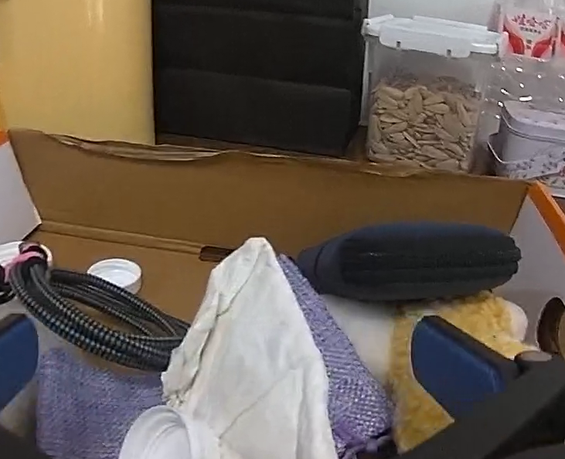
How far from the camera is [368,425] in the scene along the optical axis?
0.181 m

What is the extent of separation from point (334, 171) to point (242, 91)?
9.21 inches

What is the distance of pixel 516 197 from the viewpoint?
1.011 ft

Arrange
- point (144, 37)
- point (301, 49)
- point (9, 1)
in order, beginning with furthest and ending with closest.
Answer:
point (301, 49), point (144, 37), point (9, 1)

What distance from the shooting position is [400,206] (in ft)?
1.051

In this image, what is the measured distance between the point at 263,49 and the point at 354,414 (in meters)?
0.392

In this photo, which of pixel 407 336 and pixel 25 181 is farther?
pixel 25 181

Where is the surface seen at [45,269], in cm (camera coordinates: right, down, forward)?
(-10.1, 1.8, 23.1)

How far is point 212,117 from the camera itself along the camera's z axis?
0.538 m

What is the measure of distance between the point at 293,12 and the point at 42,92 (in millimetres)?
226

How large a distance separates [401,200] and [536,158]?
209 mm

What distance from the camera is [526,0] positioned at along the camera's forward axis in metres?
0.486

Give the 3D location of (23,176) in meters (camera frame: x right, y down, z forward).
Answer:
(-0.167, -0.033, 0.344)

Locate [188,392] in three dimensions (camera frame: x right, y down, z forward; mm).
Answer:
(-32, 58, 195)

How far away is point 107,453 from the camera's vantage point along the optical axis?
0.622 feet

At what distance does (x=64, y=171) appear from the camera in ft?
1.112

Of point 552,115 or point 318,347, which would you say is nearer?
point 318,347

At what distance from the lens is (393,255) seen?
0.201m

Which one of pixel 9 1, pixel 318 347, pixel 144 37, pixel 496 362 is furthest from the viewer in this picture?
pixel 144 37

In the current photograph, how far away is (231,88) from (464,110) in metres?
0.213

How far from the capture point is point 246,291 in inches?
8.26

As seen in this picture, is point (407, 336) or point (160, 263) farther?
point (160, 263)

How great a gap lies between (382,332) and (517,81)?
39.3cm
